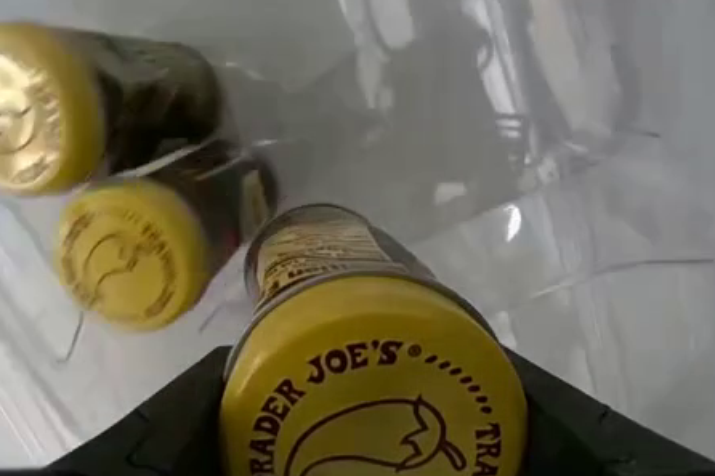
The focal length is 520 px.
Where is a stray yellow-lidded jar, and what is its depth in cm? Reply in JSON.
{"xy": [69, 100], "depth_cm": 15.1}
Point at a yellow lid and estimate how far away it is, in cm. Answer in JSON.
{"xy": [375, 407], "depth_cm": 7.4}
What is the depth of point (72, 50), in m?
0.153
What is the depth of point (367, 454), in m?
0.076
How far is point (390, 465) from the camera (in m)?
0.076
